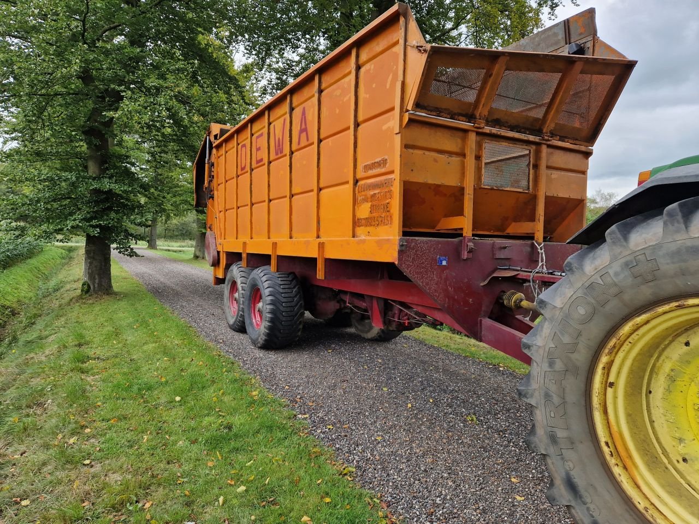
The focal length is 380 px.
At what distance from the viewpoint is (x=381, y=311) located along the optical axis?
4066mm

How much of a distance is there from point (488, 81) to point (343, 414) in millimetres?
3042

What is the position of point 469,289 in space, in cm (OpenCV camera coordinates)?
(94, 21, 299)

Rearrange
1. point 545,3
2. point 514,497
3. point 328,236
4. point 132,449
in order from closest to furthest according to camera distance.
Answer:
point 514,497 < point 132,449 < point 328,236 < point 545,3

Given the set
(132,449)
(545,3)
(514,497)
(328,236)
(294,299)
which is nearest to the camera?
(514,497)

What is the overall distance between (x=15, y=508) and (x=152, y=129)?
835 centimetres

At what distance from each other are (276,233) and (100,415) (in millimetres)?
2763

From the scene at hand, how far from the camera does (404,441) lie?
307 centimetres

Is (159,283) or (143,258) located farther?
(143,258)

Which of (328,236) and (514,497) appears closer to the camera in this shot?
(514,497)

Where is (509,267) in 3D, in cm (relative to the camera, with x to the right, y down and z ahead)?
(130, 4, 312)

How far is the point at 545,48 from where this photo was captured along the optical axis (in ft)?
11.3

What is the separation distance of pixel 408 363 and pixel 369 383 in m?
0.88

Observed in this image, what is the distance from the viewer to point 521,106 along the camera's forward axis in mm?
3184

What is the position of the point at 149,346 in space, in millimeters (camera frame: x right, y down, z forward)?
(-2941, 1240, 5637)

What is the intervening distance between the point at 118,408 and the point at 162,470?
1.29 m

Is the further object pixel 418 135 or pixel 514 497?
pixel 418 135

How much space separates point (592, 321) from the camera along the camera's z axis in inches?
60.5

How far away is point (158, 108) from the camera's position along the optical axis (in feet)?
26.6

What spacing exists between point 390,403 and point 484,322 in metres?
1.40

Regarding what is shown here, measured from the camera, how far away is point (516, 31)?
37.2 feet

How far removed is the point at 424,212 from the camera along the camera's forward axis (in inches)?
129

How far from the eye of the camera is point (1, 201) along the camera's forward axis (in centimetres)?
823
